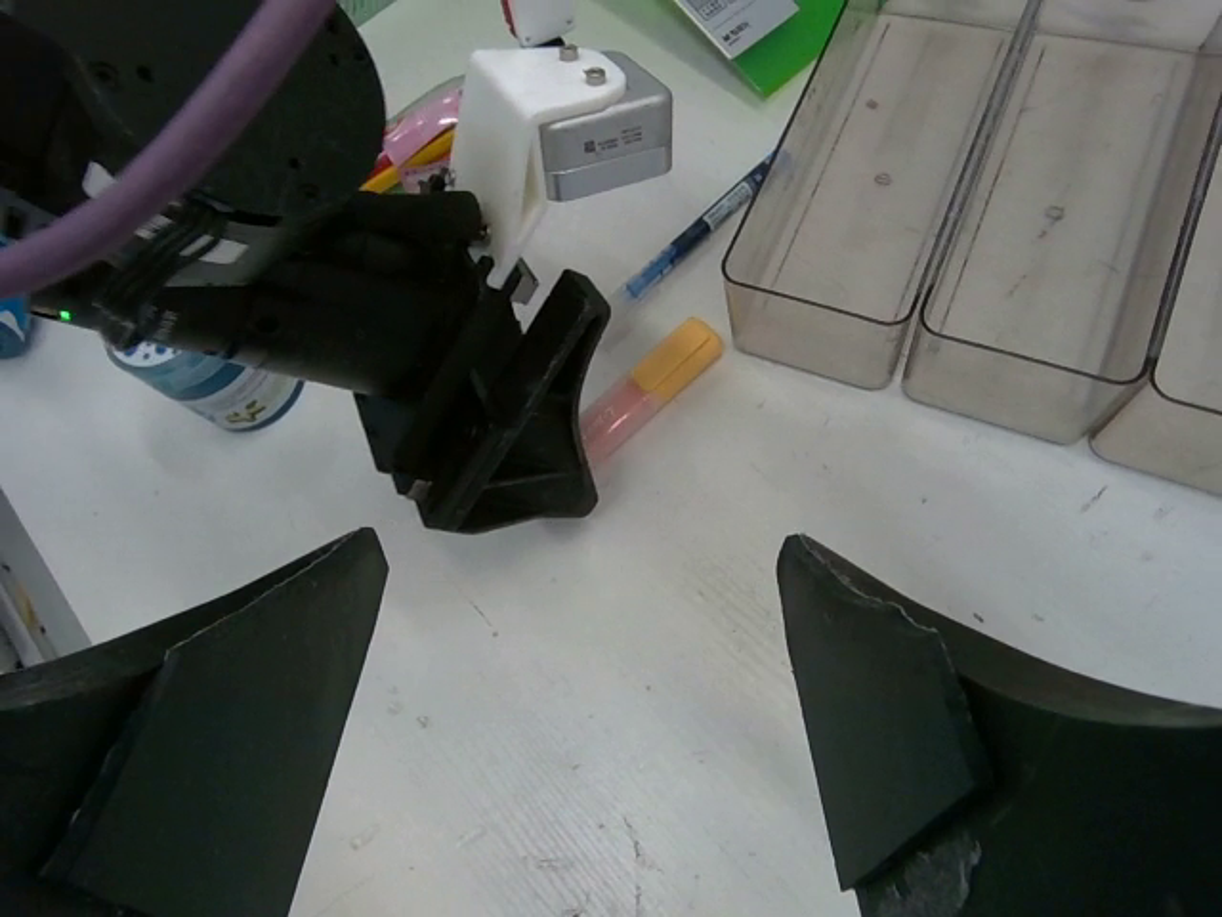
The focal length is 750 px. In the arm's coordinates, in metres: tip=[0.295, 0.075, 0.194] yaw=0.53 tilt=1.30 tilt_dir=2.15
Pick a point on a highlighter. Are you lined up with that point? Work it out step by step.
Highlighter: pixel (650, 383)
Going straight down, the gripper lands at: (680, 676)
Gap right in the image ≈ -0.007 m
Gap up in the image ≈ 0.128 m
Image right, in the arm's axes = (cos(yaw), sin(yaw)) = (cos(0.53), sin(0.53)) = (0.863, 0.506)
Image up, in the arm's axes = (-sin(yaw), cos(yaw)) = (-0.506, 0.863)
Move = gap right * image right + gap up * image up = -0.007 * (0.863, 0.506) + 0.128 * (-0.506, 0.863) = (-0.071, 0.107) m
New position = tip + move = (0.295, 0.075) + (-0.071, 0.107) = (0.224, 0.182) m
Length of the move = sqrt((-0.071)^2 + 0.107^2) = 0.128 m
Lined up (within 0.02 m)? 0.128 >= 0.02, so no
